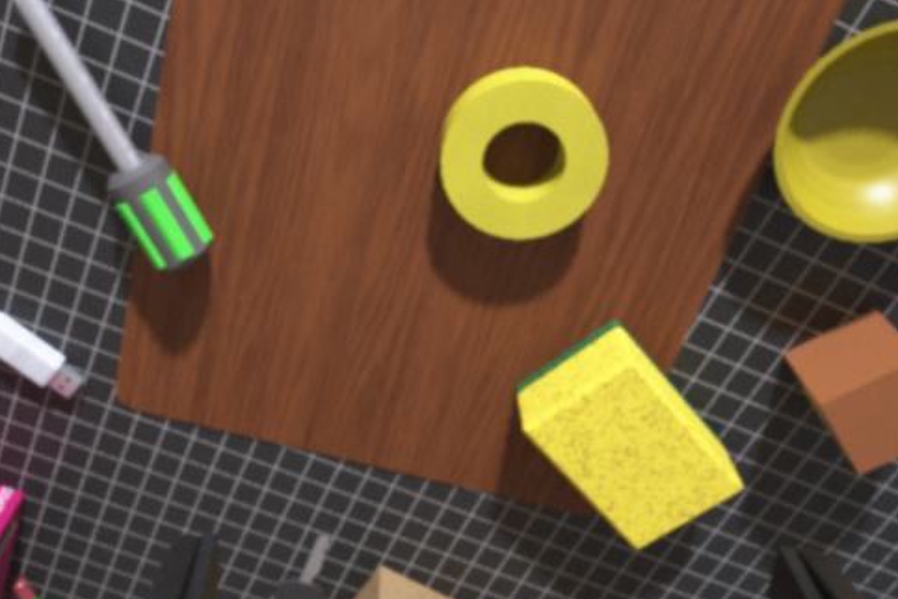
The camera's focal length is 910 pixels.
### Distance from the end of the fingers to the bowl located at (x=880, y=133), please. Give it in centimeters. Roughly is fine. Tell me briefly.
My estimate: 31 centimetres.

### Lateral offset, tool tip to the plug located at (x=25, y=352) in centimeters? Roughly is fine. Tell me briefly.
Looks like 18 centimetres left.

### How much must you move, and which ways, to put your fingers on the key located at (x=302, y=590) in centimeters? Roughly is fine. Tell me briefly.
It needs 6 centimetres left, 27 centimetres down and 25 centimetres forward.

